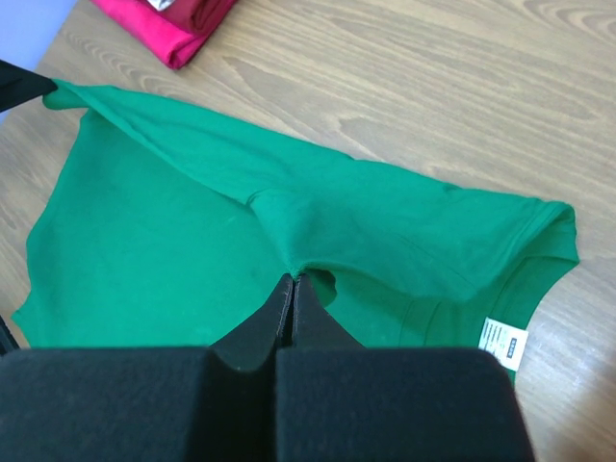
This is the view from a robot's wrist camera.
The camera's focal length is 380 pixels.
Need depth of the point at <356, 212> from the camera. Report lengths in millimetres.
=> 345mm
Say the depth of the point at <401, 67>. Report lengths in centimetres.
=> 37.0cm
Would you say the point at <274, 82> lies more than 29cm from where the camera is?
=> yes
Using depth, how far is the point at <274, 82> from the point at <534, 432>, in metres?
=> 0.406m
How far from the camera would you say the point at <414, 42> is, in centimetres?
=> 37.0cm
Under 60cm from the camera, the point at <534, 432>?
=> yes
